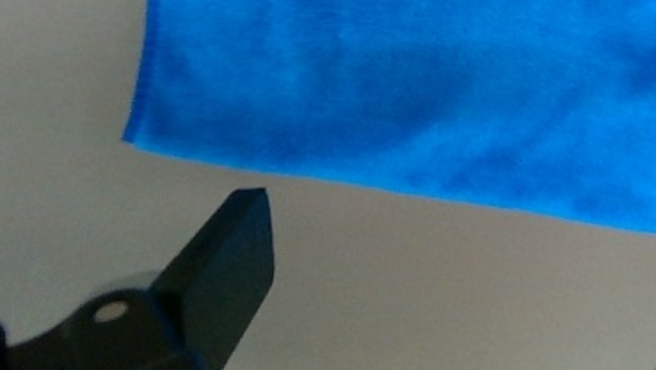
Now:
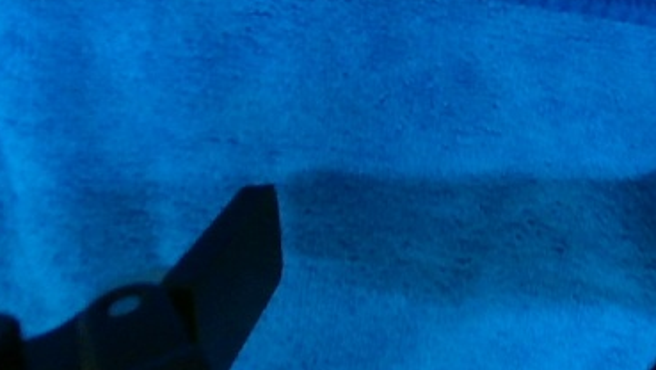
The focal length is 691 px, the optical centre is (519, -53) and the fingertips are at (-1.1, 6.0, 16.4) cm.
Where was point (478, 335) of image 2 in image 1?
[501, 81]
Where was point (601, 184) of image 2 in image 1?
out of view
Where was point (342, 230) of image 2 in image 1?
[432, 24]
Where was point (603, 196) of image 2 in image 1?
[565, 3]
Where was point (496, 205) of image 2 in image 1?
[512, 9]
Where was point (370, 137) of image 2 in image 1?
out of view
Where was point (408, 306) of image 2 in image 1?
[466, 64]
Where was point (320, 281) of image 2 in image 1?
[421, 51]
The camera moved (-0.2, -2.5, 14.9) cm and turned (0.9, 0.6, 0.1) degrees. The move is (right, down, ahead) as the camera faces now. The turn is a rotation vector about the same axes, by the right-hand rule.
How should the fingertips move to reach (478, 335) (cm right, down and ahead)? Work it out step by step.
Match in image 1: (501, 81)
Lens distortion: small
Corrected for the turn = (501, 81) rotated by (-0.9, -0.6, -0.1) degrees = (494, 92)
Shift in y = 92 - 335 = -243 px
Pixels from centre = 92 - (-53) = 145 px
Depth = (focal length * move down - pixels from centre * move ahead) / shift = (691 * (-2.5) - 145 * 14.9) / (-243) = (-1727.5 - 2160.5) / (-243) = -3888 / (-243) = 16.0 cm
Right of the camera = (x - centre x) * depth / focal length = (478 - 519) * 16.0 / 691 = -0.9 cm
Down from the camera = (y - centre y) * depth / focal length = (335 - (-53)) * 16.0 / 691 = 9.0 cm
Offset = (right, down, depth) - fingertips = (-0.9, 9.0, 16.0) - (-1.1, 6.0, 16.4) = (0.2, 3.0, -0.4) cm
Would closing now pinch that exact spot? no
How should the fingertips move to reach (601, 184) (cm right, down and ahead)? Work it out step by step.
Match in image 1: out of view, so can't triangulate
Depth: about 14.9 cm
Right of the camera = (x - centre x) * depth / focal length = (601 - 519) * 14.9 / 691 = 1.8 cm
Down from the camera = (y - centre y) * depth / focal length = (184 - (-53)) * 14.9 / 691 = 5.1 cm
Offset = (right, down, depth) - fingertips = (1.8, 5.1, 14.9) - (-1.1, 6.0, 16.4) = (2.9, -0.9, -1.5) cm
Would closing now pinch that exact spot? maybe
